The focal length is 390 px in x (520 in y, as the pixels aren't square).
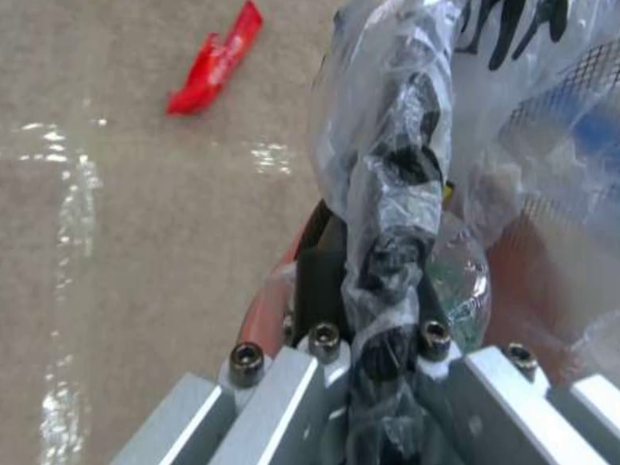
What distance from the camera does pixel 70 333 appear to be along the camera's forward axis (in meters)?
0.437

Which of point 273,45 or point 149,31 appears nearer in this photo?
point 149,31

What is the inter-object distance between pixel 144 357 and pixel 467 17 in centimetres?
44.2

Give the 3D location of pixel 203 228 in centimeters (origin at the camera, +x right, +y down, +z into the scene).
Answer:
(-14.1, -0.4, 53.1)

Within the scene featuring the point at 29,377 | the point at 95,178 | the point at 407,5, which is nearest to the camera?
the point at 407,5

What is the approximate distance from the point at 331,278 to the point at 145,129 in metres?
0.514

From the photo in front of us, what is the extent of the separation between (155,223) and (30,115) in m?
0.188

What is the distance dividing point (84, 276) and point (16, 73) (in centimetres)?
23.6

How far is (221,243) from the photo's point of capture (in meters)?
0.531

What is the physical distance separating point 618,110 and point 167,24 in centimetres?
62.6

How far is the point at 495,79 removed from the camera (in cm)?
12.4

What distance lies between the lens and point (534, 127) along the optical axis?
0.556 feet

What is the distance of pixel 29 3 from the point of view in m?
0.566

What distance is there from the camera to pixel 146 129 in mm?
555

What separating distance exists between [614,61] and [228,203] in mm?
467

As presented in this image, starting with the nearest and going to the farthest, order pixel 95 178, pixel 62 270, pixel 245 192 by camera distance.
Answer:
1. pixel 62 270
2. pixel 95 178
3. pixel 245 192

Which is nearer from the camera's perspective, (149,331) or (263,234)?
(149,331)

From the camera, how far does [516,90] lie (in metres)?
0.129

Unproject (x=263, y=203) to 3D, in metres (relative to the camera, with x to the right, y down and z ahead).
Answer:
(-0.066, -0.032, 0.573)

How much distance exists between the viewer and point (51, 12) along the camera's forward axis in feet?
1.878

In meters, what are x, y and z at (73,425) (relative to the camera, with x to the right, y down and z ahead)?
(-0.243, 0.150, 0.408)

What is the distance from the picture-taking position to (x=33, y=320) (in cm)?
43.0

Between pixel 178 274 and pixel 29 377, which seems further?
pixel 178 274
